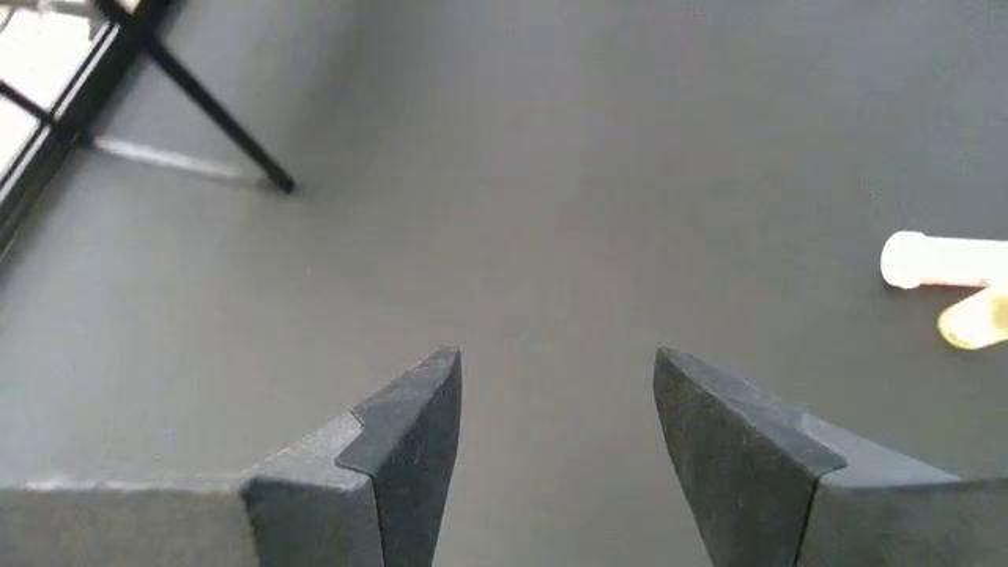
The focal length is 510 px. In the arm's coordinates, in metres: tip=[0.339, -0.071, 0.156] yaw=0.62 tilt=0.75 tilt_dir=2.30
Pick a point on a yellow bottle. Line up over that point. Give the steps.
Yellow bottle: pixel (974, 320)
Spot straight below the gripper: (563, 450)
Error right in the image ≈ 0.191 m
Error up in the image ≈ 0.051 m
Image right, in the arm's axes = (cos(yaw), sin(yaw)) = (cos(0.62), sin(0.62)) = (0.814, 0.581)
Image up, in the arm's axes = (-sin(yaw), cos(yaw)) = (-0.581, 0.814)
Move = error right × image right + error up × image up = 0.191 × (0.814, 0.581) + 0.051 × (-0.581, 0.814) = (0.126, 0.152) m
New position = tip + move = (0.339, -0.071) + (0.126, 0.152) = (0.465, 0.081) m
Length of the move = √(0.126² + 0.152²) = 0.197 m
Lined up before moving (within 0.02 m)? 0.197 ≥ 0.02, so no
